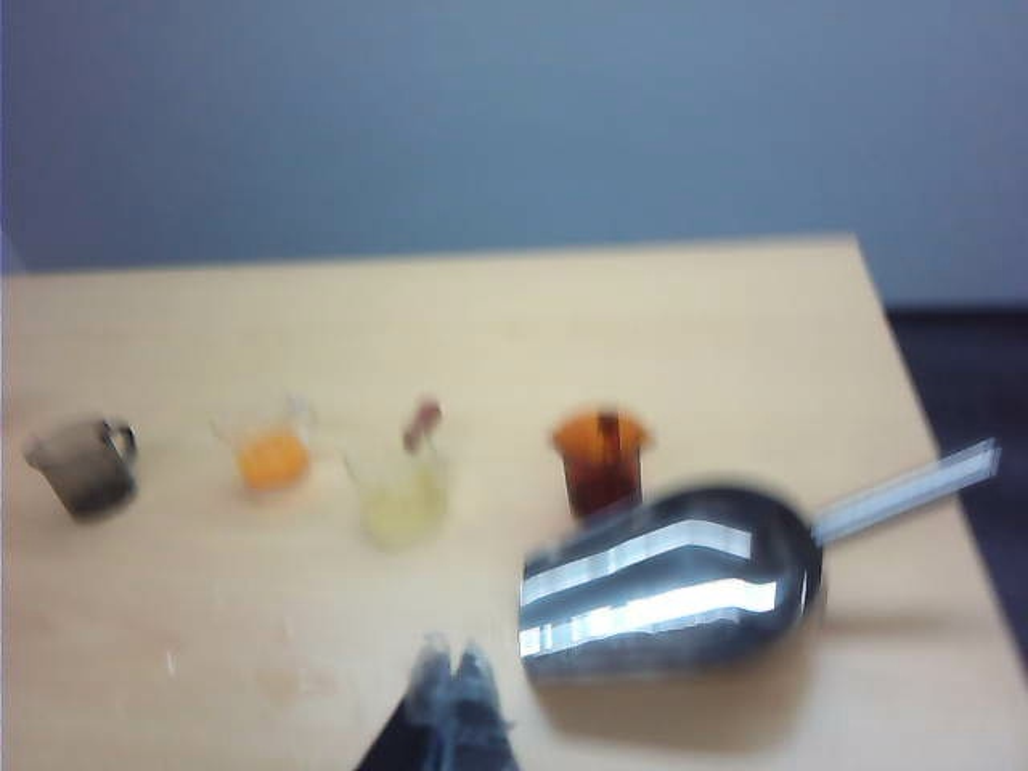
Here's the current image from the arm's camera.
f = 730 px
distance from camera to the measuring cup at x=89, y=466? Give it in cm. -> The camera is 56.5 centimeters from the measuring cup at x=89, y=466.
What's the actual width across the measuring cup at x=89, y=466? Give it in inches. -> That'd be about 3.1 inches.
